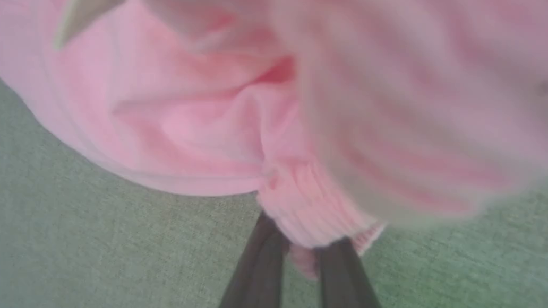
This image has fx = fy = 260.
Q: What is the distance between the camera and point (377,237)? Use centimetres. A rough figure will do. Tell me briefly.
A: It's roughly 9cm from the lens.
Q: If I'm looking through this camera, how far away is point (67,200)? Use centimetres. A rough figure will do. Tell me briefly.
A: Its depth is about 15cm.
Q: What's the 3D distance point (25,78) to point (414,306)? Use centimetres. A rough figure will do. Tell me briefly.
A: About 20cm, straight-line.
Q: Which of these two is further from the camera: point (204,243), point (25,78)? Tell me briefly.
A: That would be point (25,78).
